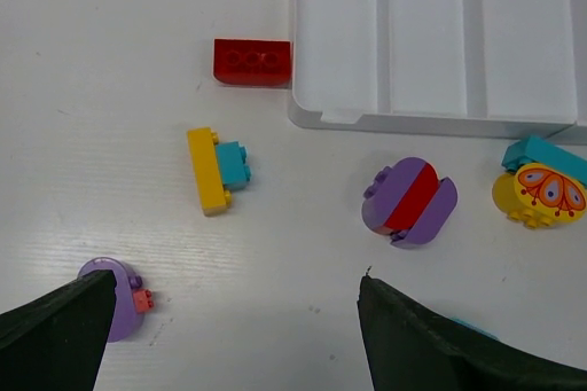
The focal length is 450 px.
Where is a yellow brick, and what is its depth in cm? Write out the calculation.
Pixel: (214, 200)
Edge pixels: (199, 129), (218, 213)
Apparent size = √((218 - 199)² + (213 - 129)²) = 86 px
Real size ≈ 6.6 cm
Distance from the camera = focal length · real size / apparent size = 450 · 6.6 / 86 = 34.5 cm
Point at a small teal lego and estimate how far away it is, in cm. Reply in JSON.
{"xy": [531, 149], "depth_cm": 36.2}
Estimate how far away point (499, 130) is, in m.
0.38
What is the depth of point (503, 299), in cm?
37.7
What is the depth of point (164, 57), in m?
0.39
